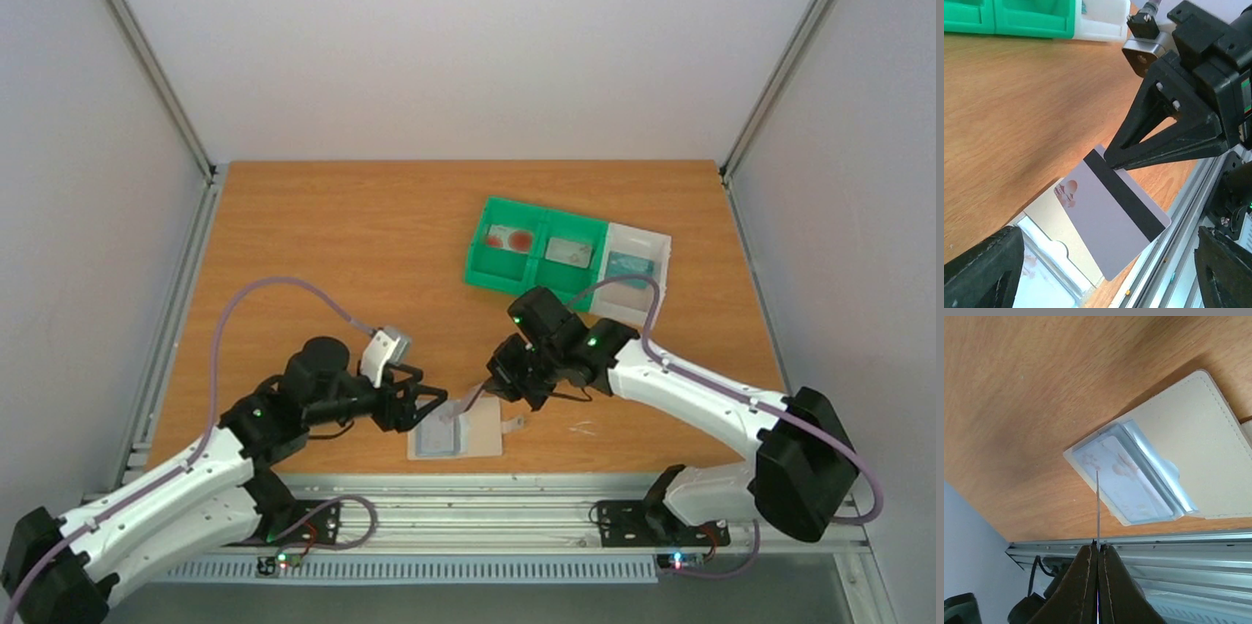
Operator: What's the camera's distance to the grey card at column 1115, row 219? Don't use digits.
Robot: six inches
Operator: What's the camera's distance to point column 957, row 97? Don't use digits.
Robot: eleven inches
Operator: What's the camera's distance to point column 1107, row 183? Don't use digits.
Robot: seven inches
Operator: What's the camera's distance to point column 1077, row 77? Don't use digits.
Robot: fifteen inches
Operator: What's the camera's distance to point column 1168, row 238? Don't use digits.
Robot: thirteen inches
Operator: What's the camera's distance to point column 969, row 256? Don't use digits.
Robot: three inches
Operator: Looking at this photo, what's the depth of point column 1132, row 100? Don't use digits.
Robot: seventeen inches
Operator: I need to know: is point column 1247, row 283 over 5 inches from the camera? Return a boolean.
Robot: false
